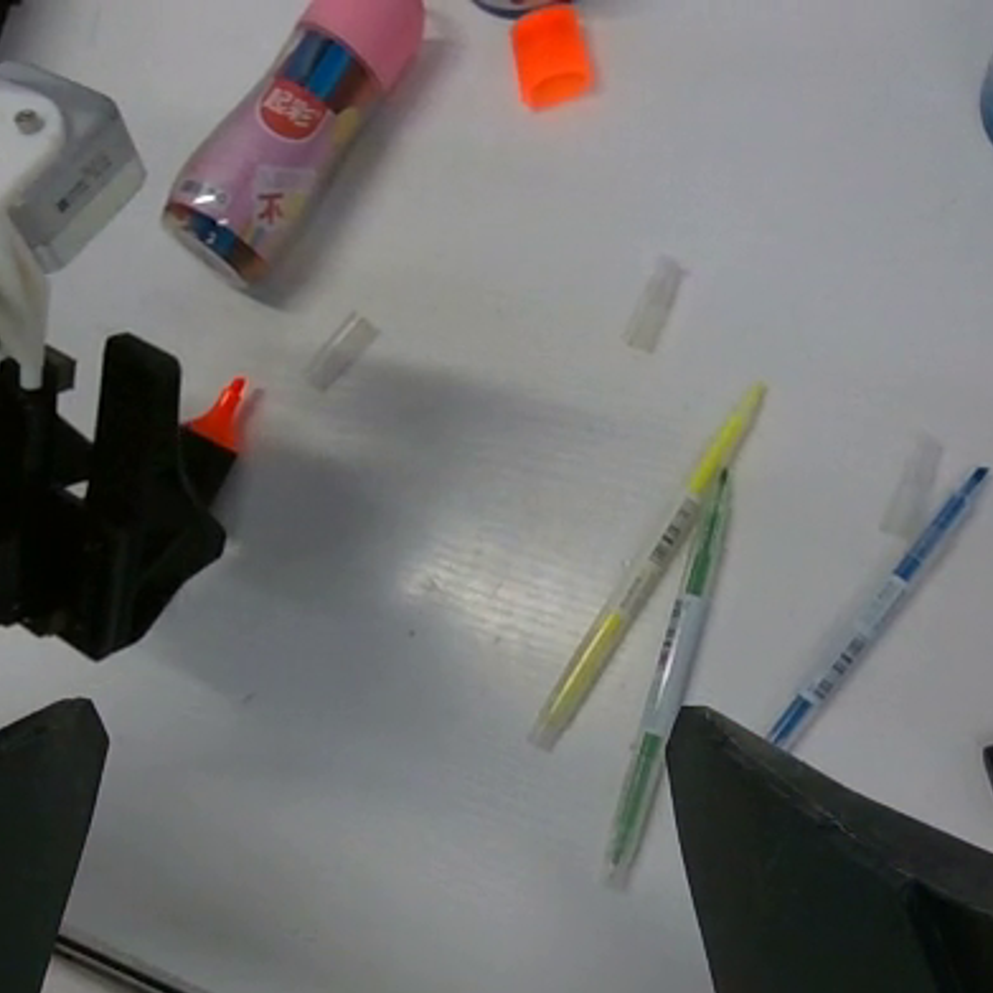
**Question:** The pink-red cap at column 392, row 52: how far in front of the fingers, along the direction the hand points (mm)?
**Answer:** The pink-red cap at column 392, row 52: 325 mm.

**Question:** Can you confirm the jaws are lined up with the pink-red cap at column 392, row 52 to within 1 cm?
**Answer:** Nope.

